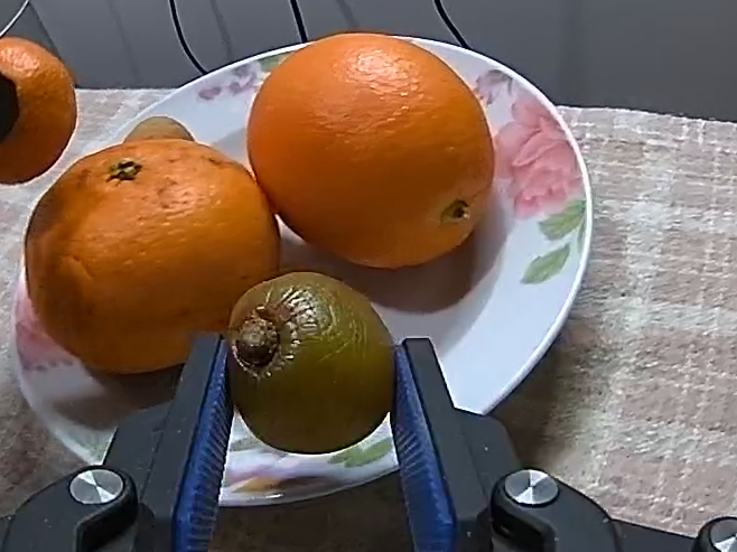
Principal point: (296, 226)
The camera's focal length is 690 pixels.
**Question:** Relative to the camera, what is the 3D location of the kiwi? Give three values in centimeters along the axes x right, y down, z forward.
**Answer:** (0.2, 3.1, 10.7)

